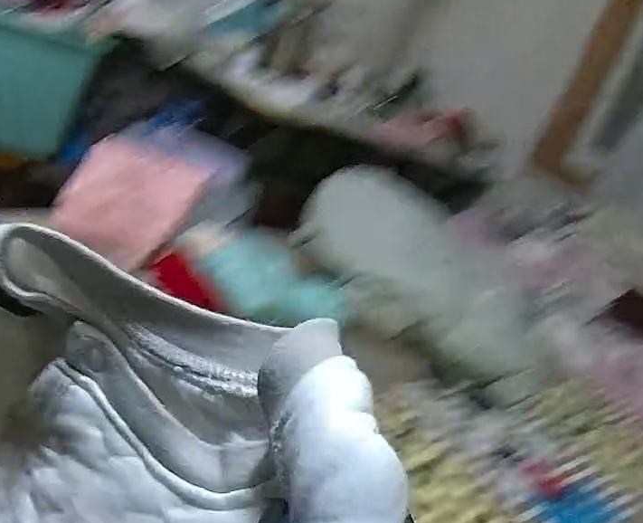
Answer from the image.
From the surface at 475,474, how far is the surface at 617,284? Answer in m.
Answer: 0.91 meters.
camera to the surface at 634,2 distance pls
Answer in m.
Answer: 1.85 meters.
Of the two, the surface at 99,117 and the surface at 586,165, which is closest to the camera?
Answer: The surface at 99,117.
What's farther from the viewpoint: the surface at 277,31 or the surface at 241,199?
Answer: The surface at 277,31.
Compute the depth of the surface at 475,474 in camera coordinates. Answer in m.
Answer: 0.81 meters.
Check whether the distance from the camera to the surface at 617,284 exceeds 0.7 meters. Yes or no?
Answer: Yes.
